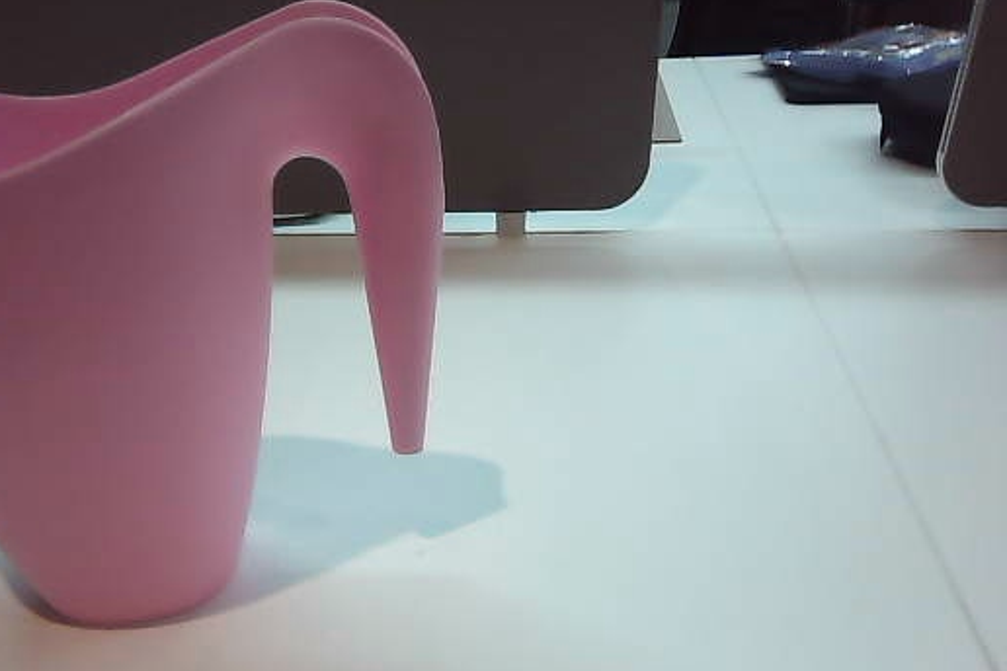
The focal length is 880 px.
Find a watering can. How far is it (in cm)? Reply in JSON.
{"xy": [92, 322], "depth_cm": 26.2}
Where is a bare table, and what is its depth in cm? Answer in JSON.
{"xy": [695, 636], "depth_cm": 33.2}
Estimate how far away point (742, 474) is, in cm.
41.8
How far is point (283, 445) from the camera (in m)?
0.47
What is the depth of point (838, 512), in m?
0.39
